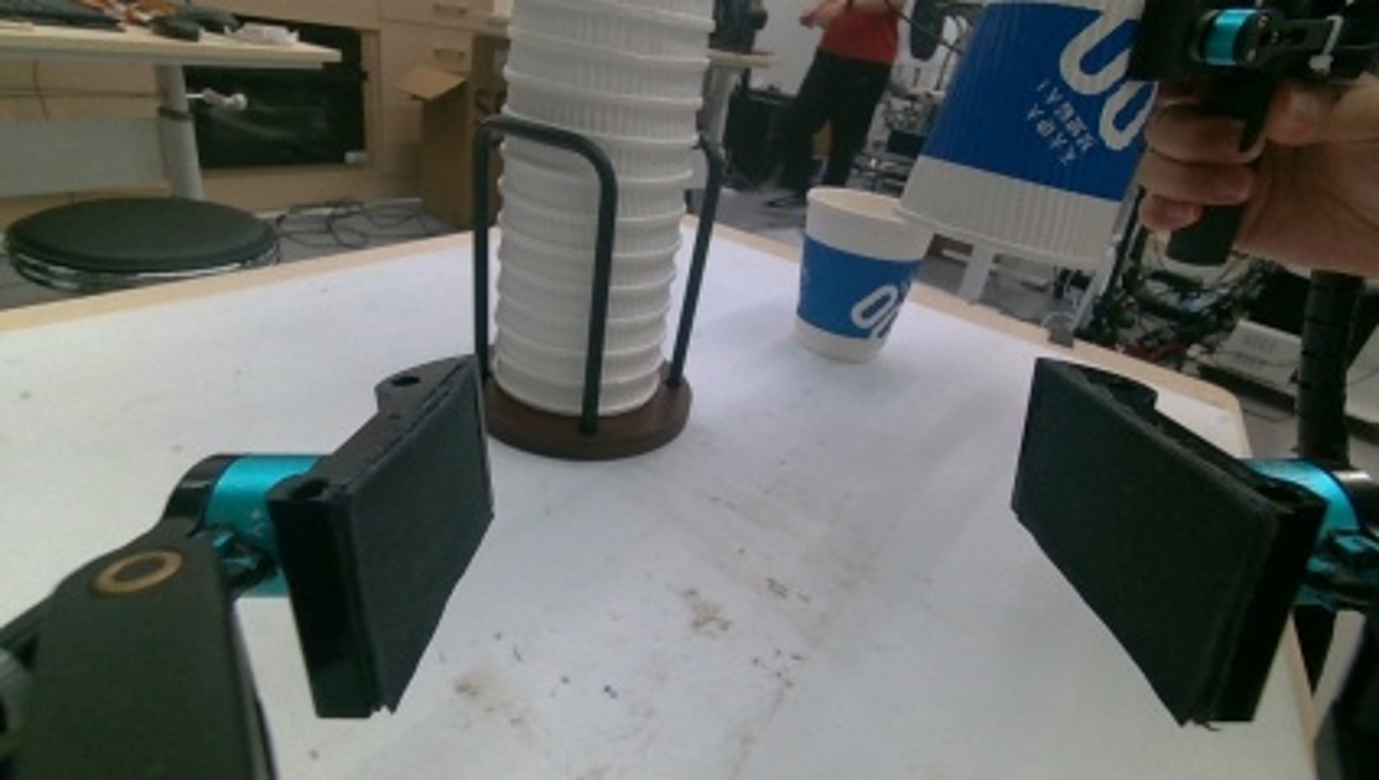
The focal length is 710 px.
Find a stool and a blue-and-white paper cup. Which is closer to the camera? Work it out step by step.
Stool: at (118, 242), depth ≈ 96.1 cm
Blue-and-white paper cup: at (1016, 186), depth ≈ 23.4 cm
Depths: 23.4 < 96.1
Answer: blue-and-white paper cup
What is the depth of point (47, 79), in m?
1.638
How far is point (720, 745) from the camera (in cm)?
19.0
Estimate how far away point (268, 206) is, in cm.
246.5
